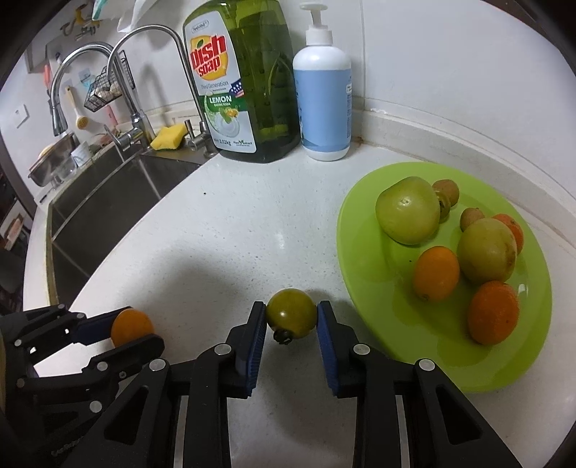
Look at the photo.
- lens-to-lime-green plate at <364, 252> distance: 14.5 cm
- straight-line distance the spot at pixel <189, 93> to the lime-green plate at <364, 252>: 49.5 cm
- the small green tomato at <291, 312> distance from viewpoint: 11.1 cm
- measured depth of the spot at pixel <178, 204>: 23.1 cm
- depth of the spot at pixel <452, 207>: 17.4 cm
